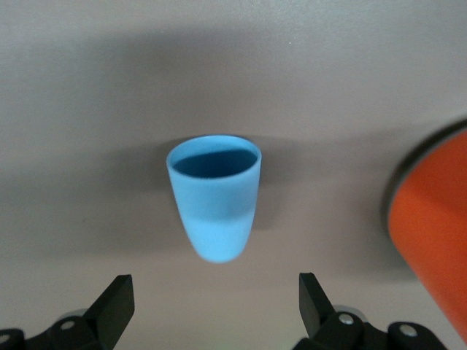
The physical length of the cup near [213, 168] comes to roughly 11.8 cm.
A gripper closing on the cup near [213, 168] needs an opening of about 7.0 cm.
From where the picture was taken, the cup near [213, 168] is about 27.9 cm away.
